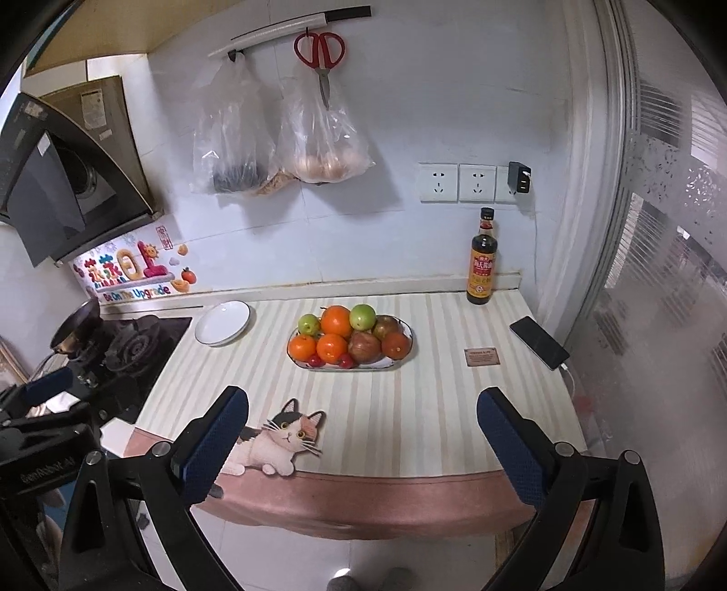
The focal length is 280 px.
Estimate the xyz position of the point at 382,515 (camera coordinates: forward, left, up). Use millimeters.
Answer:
(341, -31, -312)

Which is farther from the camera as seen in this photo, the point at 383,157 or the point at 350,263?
the point at 350,263

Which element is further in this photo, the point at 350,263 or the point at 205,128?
the point at 350,263

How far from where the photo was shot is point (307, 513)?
0.351 m

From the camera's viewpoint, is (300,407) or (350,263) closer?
(300,407)

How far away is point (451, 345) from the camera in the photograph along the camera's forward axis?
23.04 inches

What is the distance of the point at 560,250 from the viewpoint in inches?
19.99

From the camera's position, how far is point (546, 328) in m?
0.616

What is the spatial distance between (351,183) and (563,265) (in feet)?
1.664

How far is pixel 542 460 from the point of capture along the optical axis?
0.206ft

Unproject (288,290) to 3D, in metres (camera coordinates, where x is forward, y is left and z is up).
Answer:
(0.765, 0.204, 0.051)

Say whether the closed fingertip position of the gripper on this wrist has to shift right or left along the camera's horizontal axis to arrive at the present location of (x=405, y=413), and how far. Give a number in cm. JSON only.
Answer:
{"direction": "right", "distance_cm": 7.7}

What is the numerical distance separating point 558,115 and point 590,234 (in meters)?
0.272

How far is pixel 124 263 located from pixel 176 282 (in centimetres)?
25.5

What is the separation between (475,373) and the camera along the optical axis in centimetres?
52.2

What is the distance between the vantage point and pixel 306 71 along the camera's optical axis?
362 mm

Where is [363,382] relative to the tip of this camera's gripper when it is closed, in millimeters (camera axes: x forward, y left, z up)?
(415, -2, -108)

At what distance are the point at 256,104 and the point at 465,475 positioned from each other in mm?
746

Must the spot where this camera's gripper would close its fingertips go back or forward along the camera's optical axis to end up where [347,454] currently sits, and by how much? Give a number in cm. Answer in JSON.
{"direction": "forward", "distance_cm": 30.0}

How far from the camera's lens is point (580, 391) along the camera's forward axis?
51.3 centimetres

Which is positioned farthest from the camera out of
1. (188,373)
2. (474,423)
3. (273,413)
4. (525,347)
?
(188,373)

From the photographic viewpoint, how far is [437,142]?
0.490 meters

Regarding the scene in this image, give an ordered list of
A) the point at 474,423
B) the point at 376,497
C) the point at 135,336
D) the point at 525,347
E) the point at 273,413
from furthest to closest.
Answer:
the point at 135,336
the point at 525,347
the point at 273,413
the point at 474,423
the point at 376,497

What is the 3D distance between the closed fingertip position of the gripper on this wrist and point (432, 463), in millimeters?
362

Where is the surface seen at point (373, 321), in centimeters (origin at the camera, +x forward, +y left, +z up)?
(56.2, -2.2, -2.6)

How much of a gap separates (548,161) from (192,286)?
1.057m

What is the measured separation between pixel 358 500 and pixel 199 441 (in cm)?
38.9
